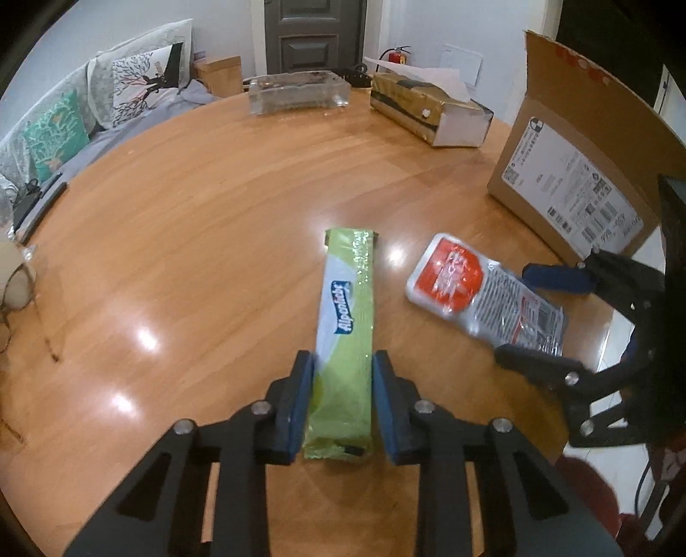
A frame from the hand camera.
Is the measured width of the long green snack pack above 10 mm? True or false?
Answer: true
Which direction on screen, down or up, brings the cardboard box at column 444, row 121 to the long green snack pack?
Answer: down
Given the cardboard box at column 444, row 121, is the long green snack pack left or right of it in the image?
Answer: left
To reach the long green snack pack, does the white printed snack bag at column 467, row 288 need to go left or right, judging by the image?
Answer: left
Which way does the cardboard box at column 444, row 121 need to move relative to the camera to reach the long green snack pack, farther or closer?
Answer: closer
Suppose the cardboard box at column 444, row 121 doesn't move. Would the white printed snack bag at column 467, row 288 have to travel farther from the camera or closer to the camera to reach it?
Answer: farther
